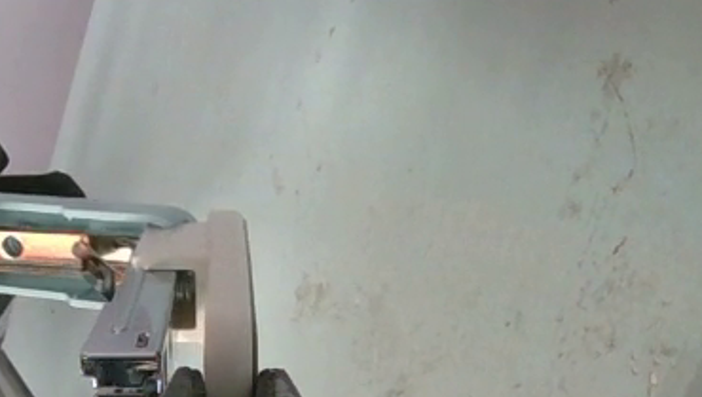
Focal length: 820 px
As far as I can tell, the point at 651,56 is 24.9 centimetres from the camera.
As the crow flies, the point at 171,120 to the point at 175,149 is 2.4 centimetres.
Going straight from the point at 651,56 to the point at 697,179 covers 4.1 centimetres.
The point at 243,120 lies at roughly 41.9 centimetres from the camera.
The point at 175,149 appears at a camera distance of 47.3 centimetres.
As far as I can tell, the point at 171,120 is 48.8 centimetres from the camera.
From the viewpoint of this photo, the point at 697,179 is 22.8 centimetres away.
From the lens, the point at 547,69 is about 27.6 centimetres away.
